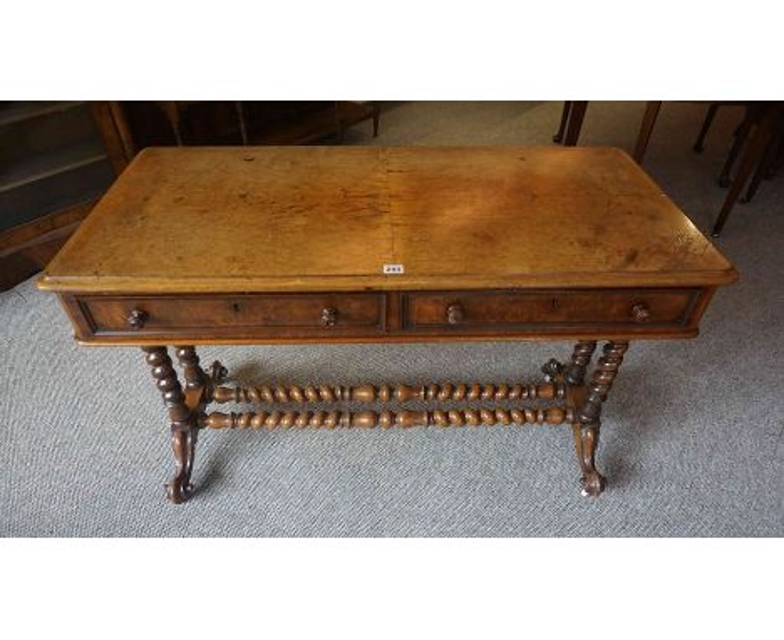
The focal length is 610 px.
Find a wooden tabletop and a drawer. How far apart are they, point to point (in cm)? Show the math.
Wooden tabletop: pixel (381, 221), depth ≈ 117.7 cm
Drawer: pixel (235, 314), depth ≈ 110.9 cm
Difference in the image plane ≈ 31.6 cm
Depth difference = 117.7 - 110.9 = 6.8 cm
Total distance = sqrt(difference in the image plane^2 + depth difference^2) = sqrt(31.6^2 + 6.8^2) = 32.3 cm
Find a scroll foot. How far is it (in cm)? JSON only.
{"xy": [181, 464], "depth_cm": 143.5}
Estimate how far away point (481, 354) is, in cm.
184.7
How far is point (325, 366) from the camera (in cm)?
179.4
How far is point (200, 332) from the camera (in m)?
1.13
